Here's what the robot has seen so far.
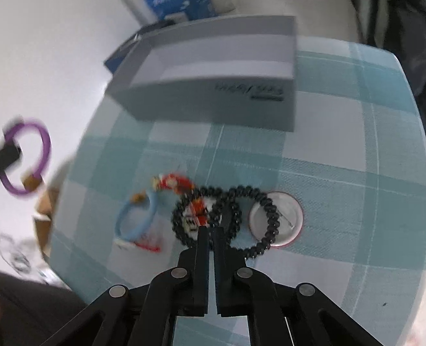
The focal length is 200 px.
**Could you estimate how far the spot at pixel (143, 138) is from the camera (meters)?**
0.212 metres.

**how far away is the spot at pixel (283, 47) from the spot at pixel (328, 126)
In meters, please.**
0.094 metres.

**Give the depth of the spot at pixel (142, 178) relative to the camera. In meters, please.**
0.193 metres.

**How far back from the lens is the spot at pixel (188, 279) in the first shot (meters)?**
0.071 metres.

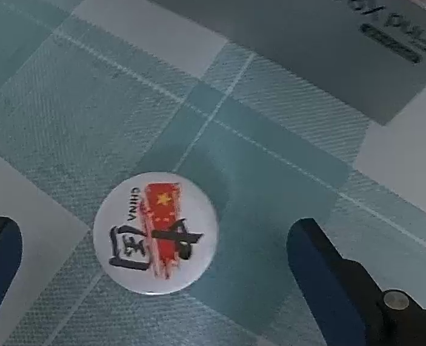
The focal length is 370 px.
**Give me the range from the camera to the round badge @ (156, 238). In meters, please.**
0.120 metres.

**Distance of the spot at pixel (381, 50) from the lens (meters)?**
0.113 metres.

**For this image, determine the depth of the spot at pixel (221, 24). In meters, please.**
0.148 metres.

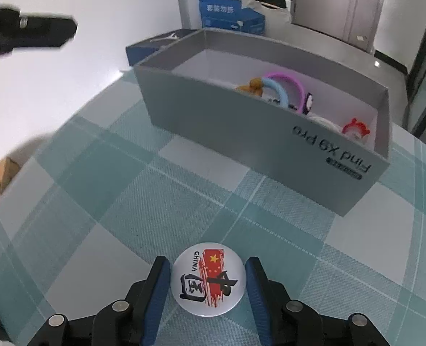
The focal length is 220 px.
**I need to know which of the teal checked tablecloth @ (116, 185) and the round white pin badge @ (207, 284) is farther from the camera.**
The teal checked tablecloth.

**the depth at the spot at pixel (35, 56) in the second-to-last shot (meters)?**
0.144 metres.

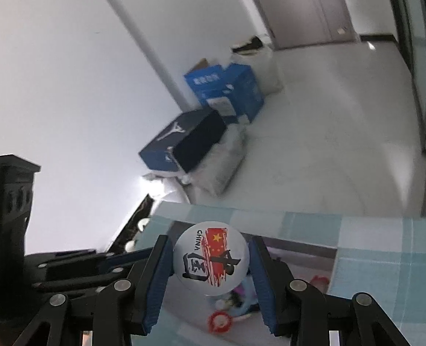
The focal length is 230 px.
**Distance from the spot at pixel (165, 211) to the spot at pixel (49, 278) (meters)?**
0.246 metres.

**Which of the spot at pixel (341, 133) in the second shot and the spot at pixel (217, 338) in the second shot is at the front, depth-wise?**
The spot at pixel (217, 338) in the second shot.

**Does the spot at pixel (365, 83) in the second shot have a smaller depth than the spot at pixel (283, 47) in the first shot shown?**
Yes.

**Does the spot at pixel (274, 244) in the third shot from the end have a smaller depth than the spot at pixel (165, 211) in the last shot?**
Yes.

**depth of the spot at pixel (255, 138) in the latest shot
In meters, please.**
1.120 metres.

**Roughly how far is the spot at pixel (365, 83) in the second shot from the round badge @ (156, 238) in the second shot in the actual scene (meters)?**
0.094 metres.

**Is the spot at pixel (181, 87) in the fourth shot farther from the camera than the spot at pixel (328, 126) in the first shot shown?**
Yes.

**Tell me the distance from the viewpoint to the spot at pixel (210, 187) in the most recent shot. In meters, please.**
0.903 metres.

